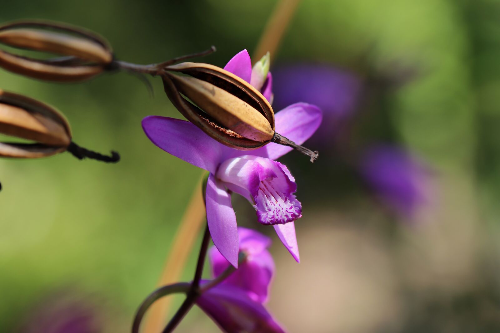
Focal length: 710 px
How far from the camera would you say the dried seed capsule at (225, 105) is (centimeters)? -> The depth of the dried seed capsule at (225, 105) is 18.0 cm.
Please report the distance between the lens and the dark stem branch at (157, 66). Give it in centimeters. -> Measured from the camera, the dark stem branch at (157, 66) is 17.9 cm away.
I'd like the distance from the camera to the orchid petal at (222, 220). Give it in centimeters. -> The range from the camera to the orchid petal at (222, 220) is 19.1 cm.
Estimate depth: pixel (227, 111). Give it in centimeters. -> The z-distance from the camera to pixel (227, 111) is 18.0 cm.
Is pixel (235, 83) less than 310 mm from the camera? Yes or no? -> Yes.
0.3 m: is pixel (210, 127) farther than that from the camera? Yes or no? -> No.
